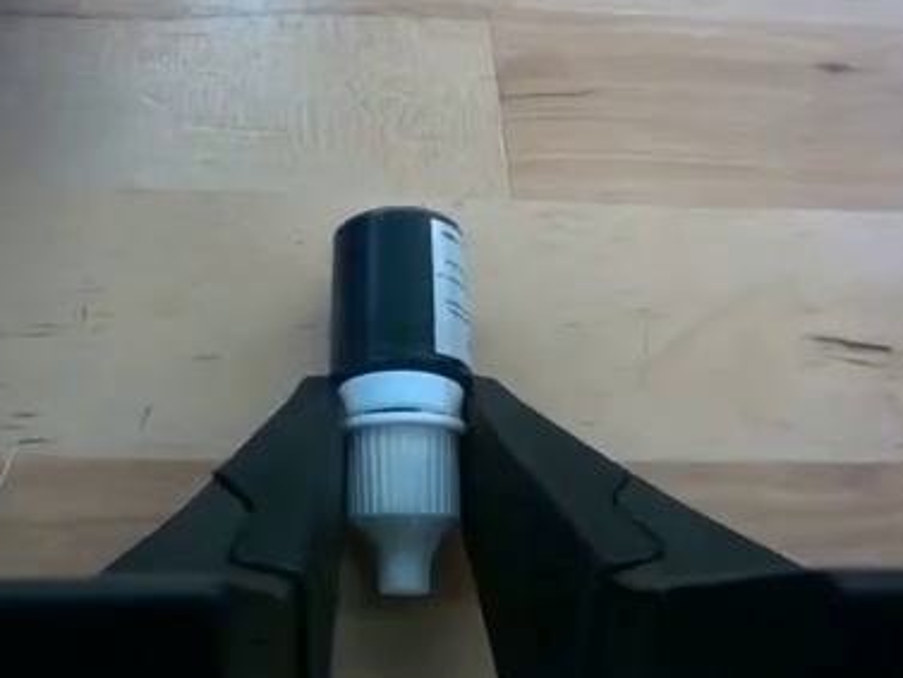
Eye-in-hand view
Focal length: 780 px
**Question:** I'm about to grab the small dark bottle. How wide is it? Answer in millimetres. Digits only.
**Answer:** 14

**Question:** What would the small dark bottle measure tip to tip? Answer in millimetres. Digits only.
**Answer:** 48

